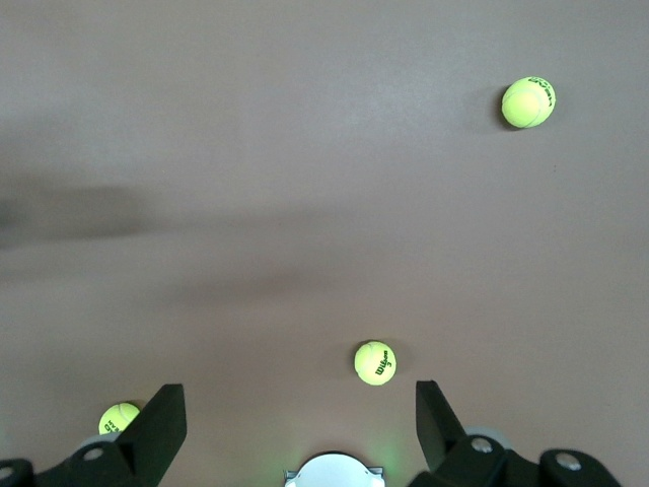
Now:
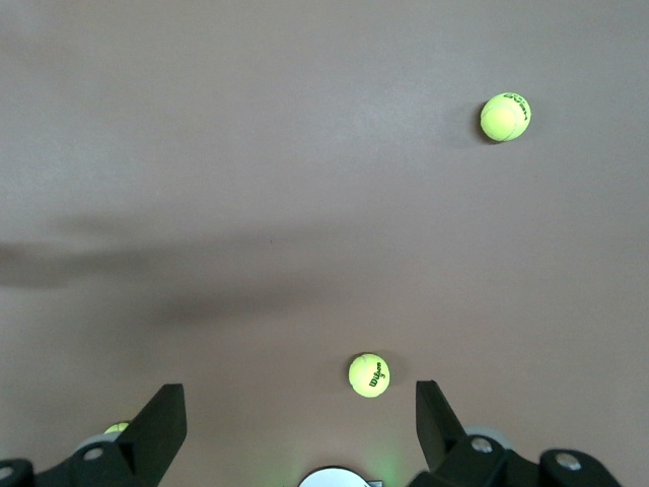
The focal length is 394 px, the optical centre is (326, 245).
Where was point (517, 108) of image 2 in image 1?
[542, 93]
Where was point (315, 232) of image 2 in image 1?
[326, 216]
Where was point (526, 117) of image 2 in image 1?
[551, 103]
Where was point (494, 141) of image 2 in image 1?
[514, 127]
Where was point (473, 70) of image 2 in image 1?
[496, 52]
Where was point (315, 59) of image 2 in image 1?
[332, 34]
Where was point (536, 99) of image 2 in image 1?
[562, 85]
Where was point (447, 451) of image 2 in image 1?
on the gripper
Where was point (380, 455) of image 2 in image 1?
[382, 442]
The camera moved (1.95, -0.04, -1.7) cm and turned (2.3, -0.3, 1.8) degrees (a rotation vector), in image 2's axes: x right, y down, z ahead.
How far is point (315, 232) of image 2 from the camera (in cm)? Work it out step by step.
In image 1: (326, 216)
Lens distortion: small
With the camera's turn undone = (326, 216) rotated by (-2.3, 0.3, -1.8) degrees = (327, 232)
Parallax in x = 327 - 315 = 12 px
Pixels from centre = 327 - 326 = 1 px
Depth = (focal length × move right - pixels from centre × move ahead) / parallax = (394 × 1.95 - 1 × (-1.7)) / 12 = (768.3 - (-1.7)) / 12 = 770 / 12 = 64.2 cm
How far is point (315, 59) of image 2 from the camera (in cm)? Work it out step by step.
In image 1: (332, 34)
Lens distortion: small
With the camera's turn undone = (332, 34) rotated by (-2.3, 0.3, -1.8) degrees = (328, 54)
Parallax in x = 328 - 315 = 13 px
Pixels from centre = 328 - 326 = 2 px
Depth = (focal length × move right - pixels from centre × move ahead) / parallax = (394 × 1.95 - 2 × (-1.7)) / 13 = (768.3 - (-3.4)) / 13 = 771.7 / 13 = 59.4 cm
